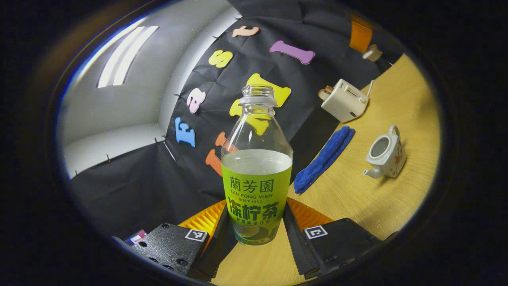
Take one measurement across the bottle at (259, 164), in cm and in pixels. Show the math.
Physical size ≈ 5.4 cm
Edge pixels: (222, 164), (291, 164)
Size in pixels = 291 − 222 = 69 px
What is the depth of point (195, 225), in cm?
7.4
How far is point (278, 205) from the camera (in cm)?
9.9
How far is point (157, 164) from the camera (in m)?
0.906
